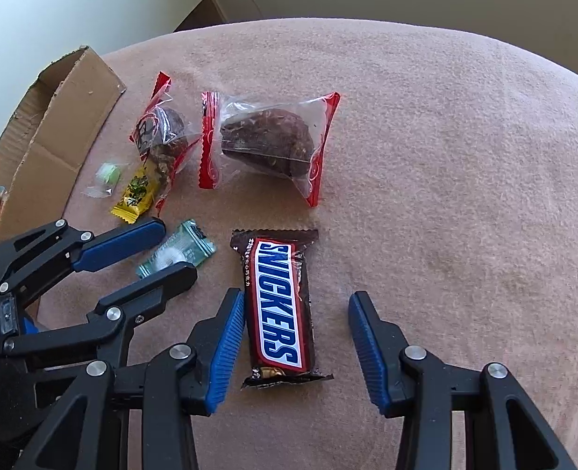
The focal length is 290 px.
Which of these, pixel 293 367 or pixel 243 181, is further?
pixel 243 181

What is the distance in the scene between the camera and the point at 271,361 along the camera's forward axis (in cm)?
10.2

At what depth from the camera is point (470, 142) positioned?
0.427 feet

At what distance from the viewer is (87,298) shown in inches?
6.42

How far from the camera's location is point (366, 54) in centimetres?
16.5

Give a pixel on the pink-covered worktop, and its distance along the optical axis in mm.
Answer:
[479, 209], 120 mm

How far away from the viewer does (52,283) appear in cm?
12.1

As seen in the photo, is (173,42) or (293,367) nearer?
(293,367)

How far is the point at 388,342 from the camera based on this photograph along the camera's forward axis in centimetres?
8.8

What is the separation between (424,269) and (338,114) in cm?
9.8

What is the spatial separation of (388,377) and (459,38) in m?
0.225

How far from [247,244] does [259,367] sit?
0.054m

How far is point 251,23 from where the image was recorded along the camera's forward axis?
207 mm

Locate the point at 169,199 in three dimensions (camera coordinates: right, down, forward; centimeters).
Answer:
(-7.4, -2.1, 16.8)

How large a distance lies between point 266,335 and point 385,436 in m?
0.074

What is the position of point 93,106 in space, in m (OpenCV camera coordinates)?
(-0.178, -0.114, 0.198)

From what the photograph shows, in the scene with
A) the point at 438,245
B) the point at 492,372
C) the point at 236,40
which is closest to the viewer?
the point at 492,372

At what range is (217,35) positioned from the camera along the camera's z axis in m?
0.211
